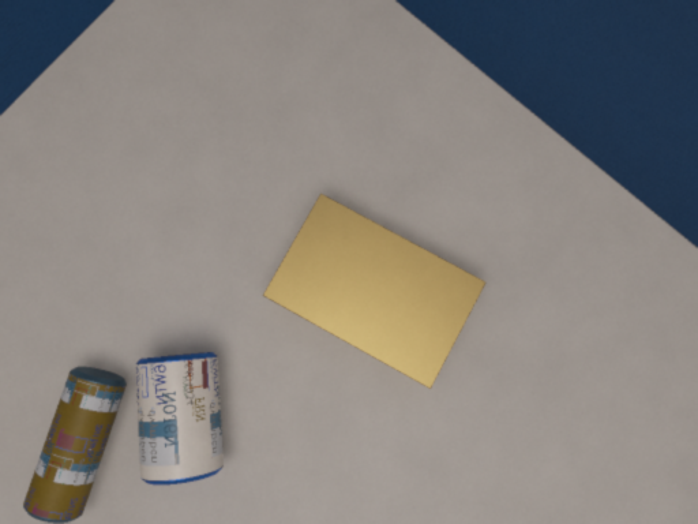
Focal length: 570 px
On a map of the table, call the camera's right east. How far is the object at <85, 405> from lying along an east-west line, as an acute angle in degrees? 73°
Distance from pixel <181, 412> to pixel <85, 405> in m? 0.097 m
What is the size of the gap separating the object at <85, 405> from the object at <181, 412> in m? 0.019 m
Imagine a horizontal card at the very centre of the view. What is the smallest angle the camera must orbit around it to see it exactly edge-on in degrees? 83°
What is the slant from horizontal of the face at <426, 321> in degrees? 0°
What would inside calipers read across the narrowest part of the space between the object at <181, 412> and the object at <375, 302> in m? 0.071 m
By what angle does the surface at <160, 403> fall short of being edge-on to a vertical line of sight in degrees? 80°
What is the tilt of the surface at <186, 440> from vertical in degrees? 67°
